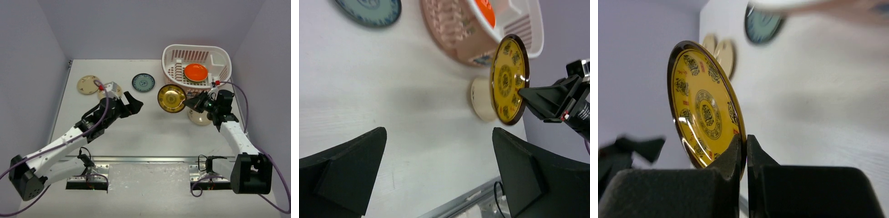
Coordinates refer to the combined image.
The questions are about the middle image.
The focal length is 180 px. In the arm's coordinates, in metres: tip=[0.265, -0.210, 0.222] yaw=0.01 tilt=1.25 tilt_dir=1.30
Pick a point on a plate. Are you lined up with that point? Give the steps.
Plate: at (509, 79)
Spot straight below the gripper: (363, 145)
Gap right in the picture: about 0.185 m
Gap up in the picture: about 0.114 m
Picture right, in the arm's axes = (cos(yaw), sin(yaw)) = (cos(0.01), sin(0.01)) = (1.000, 0.010)
Picture up, in the arm's axes = (-sin(yaw), cos(yaw)) = (-0.010, 1.000)
Move = gap right * picture right + gap up * picture up = 0.185 * (1.000, 0.010) + 0.114 * (-0.010, 1.000) = (0.184, 0.116) m
New position = tip + move = (0.265, -0.210) + (0.184, 0.116) = (0.449, -0.094) m
Distance to move = sqrt(0.184^2 + 0.116^2) = 0.218 m
Lined up (within 0.02 m)? 0.218 >= 0.02, so no
